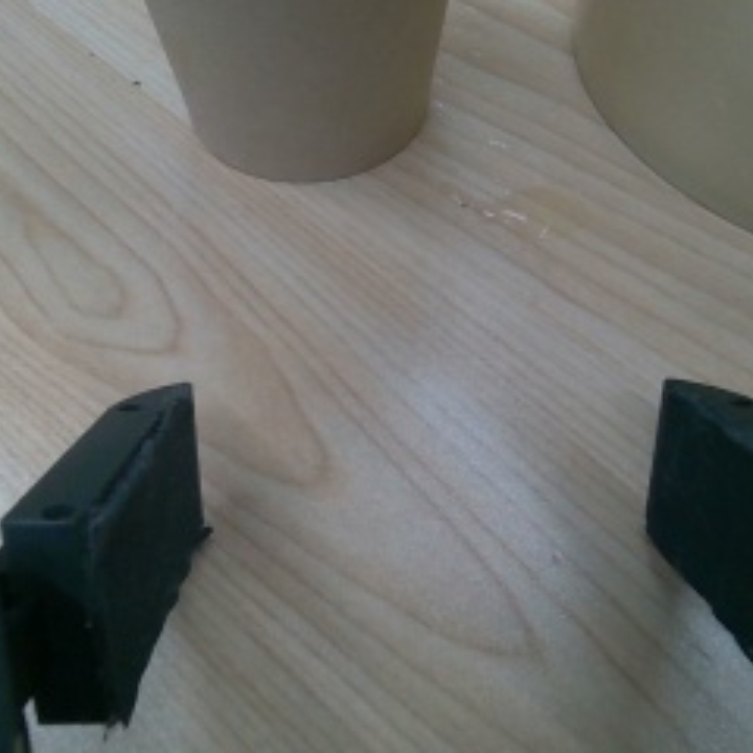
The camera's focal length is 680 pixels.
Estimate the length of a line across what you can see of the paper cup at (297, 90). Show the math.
True size ≈ 4.8 cm
Edge pixels: (183, 90), (428, 90)
Apparent size = 428 - 183 = 245 px
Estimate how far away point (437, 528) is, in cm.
10.4
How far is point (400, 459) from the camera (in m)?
0.110
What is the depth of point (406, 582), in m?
0.100
